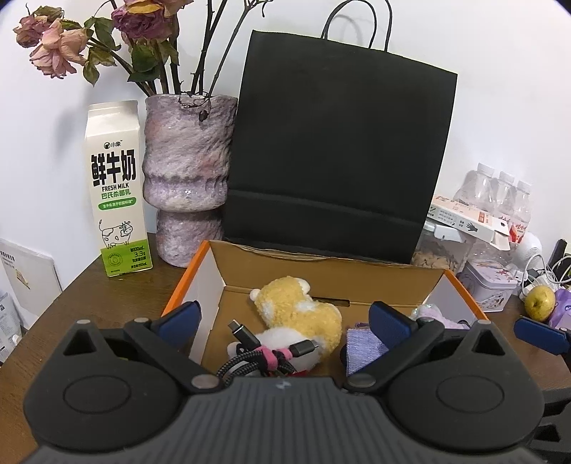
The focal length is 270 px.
**Question:** From this vantage point, how far off is the black paper bag at [339, 161]? No need to be exact. Spell it out.
**Answer:** twenty-nine centimetres

**Question:** I need to know which is nearer the camera, the lavender cloth at [364, 344] or the milk carton at [116, 193].
**Answer:** the lavender cloth

**Question:** I wonder if the open cardboard box at [321, 277] is further away from the camera than the yellow plush toy at [296, 311]. Reply YES or NO.
**Answer:** YES

**Question:** Estimate depth: point [89, 136]. No need to be exact. Spell it out.
**Answer:** twenty-three centimetres

**Question:** How far back from the lens is point [204, 321]? No need to be exact. Spell it out.
**Answer:** twenty-six centimetres

**Question:** Distance of point [353, 318] from the lens? No need to be exact. Spell it out.
**Answer:** thirty-two centimetres

